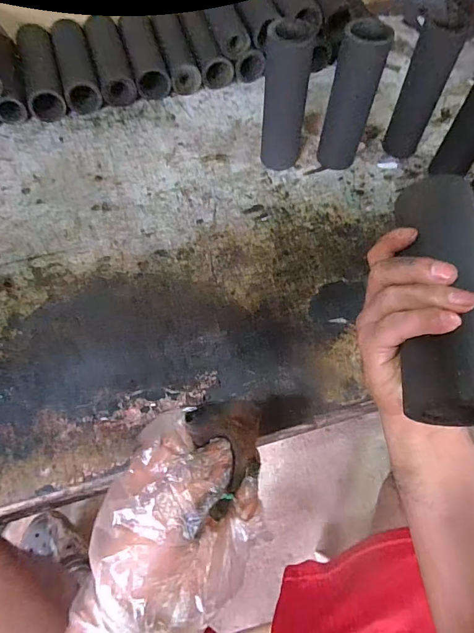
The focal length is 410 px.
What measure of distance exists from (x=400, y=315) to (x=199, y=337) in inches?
10.20

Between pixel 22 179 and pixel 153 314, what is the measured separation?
1.011ft

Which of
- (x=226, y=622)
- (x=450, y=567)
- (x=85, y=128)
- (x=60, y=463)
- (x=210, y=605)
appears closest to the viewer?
(x=210, y=605)

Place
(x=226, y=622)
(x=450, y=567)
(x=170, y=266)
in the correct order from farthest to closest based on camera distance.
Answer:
(x=226, y=622) > (x=170, y=266) > (x=450, y=567)

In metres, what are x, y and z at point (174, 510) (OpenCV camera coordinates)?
(-0.037, 0.117, 0.245)

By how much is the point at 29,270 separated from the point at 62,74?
0.35m

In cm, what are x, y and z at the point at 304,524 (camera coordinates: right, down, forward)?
(14.4, 44.1, 86.3)

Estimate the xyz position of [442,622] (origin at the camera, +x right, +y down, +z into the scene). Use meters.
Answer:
(0.146, 0.217, 0.289)

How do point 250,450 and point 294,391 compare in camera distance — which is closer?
point 250,450

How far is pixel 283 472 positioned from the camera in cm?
90.5

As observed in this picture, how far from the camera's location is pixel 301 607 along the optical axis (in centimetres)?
45.5

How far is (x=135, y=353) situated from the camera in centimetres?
45.7

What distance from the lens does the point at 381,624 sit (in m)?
0.40

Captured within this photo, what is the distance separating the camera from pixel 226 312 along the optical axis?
489mm

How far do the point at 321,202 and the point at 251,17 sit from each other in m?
0.31

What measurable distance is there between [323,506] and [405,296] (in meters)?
0.75

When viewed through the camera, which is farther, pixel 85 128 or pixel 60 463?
pixel 85 128

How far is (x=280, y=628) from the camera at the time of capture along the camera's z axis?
0.44 metres

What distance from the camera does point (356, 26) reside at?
463mm

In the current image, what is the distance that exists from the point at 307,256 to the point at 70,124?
1.424 ft

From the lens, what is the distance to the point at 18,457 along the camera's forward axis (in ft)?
1.31

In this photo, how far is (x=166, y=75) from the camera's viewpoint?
2.162ft
